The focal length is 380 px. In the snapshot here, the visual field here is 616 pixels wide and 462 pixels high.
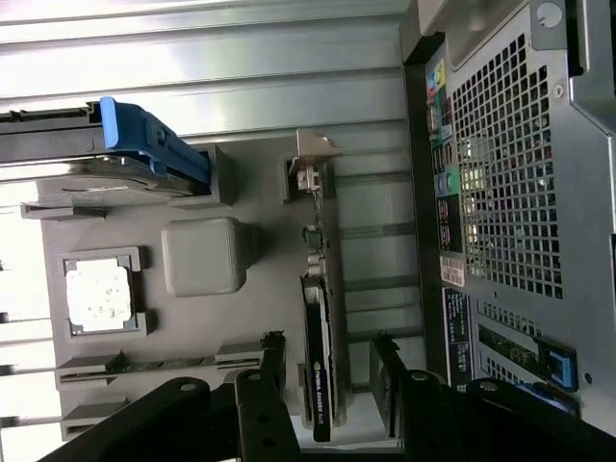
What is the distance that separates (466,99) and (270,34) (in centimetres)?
15.1

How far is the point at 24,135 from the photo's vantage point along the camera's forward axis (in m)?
0.127

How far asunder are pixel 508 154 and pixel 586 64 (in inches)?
1.86

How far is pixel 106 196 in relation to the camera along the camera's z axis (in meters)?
0.204

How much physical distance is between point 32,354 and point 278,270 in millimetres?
200

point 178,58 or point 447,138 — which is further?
point 178,58

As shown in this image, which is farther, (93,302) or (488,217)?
(93,302)

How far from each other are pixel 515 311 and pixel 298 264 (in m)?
0.145

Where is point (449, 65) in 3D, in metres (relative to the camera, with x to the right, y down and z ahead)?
(0.086, -0.103, 0.228)

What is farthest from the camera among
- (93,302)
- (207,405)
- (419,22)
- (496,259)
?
(93,302)

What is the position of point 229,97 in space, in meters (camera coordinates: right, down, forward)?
(-0.057, -0.102, 0.280)

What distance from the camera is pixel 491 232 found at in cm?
19.9

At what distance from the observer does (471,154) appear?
0.212 m

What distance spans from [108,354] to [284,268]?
143 millimetres

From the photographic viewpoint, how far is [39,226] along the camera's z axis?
28.2 centimetres

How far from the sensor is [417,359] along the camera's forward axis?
28.5 centimetres

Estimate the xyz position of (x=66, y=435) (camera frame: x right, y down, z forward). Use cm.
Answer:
(-16.3, 13.6, 25.5)

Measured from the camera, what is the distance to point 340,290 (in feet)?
0.932

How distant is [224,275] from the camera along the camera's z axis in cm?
13.9

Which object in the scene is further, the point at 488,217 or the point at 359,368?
the point at 359,368

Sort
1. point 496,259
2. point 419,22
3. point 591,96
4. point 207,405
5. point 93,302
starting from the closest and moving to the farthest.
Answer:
point 207,405
point 591,96
point 496,259
point 419,22
point 93,302

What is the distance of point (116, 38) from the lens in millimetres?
279

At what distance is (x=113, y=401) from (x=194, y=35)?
277mm
